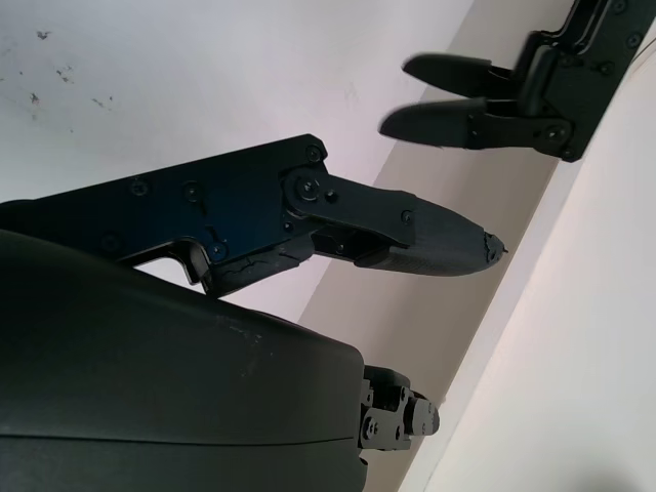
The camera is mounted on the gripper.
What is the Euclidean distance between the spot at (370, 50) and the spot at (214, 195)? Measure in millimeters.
482 mm
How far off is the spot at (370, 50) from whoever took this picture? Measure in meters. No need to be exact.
0.49 m
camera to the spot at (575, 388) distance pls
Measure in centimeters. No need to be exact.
85 cm
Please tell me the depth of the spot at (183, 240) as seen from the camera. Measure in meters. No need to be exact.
0.07 m
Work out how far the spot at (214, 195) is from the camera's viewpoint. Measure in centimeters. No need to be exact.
8 cm
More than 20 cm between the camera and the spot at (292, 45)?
yep
